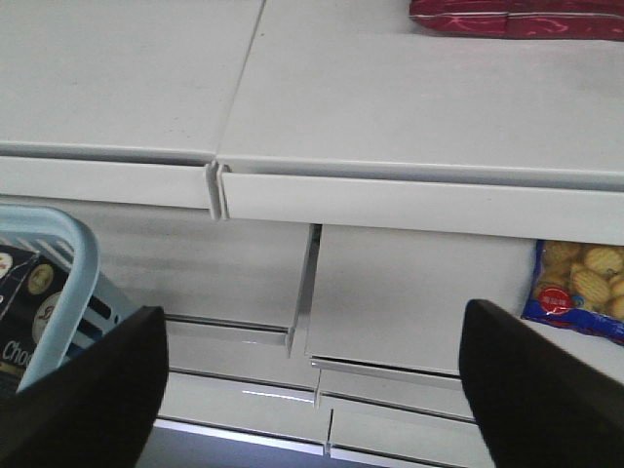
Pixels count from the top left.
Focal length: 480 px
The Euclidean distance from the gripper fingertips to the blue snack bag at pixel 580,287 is 16.9in.
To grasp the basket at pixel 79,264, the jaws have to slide left.
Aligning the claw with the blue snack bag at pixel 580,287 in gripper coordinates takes 10.2in to the right and 6.1in down.
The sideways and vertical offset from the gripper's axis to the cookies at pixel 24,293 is 6.8in to the left and 3.0in down.
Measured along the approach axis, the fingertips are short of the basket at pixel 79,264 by 6.5in.
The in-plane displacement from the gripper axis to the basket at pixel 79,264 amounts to 5.5in to the left and 2.4in down.
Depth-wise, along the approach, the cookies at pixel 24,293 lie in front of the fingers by 6.3in.
